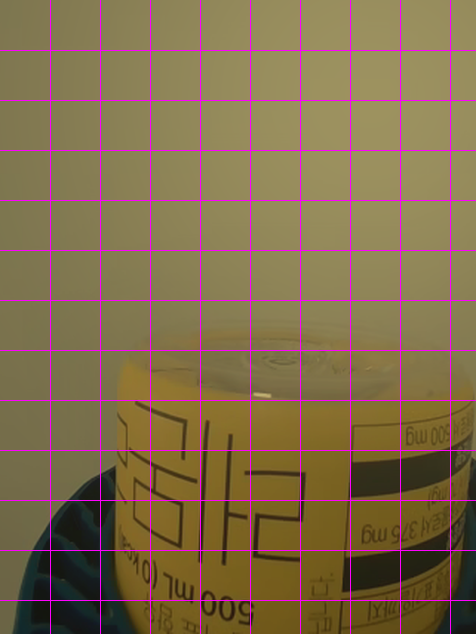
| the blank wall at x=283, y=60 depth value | 0.31 metres |
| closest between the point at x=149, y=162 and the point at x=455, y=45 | the point at x=455, y=45 |
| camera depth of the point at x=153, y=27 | 0.33 metres |
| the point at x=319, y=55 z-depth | 0.31 metres |
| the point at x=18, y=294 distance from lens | 0.37 metres |
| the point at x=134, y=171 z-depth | 0.34 metres |
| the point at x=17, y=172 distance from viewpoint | 0.36 metres |
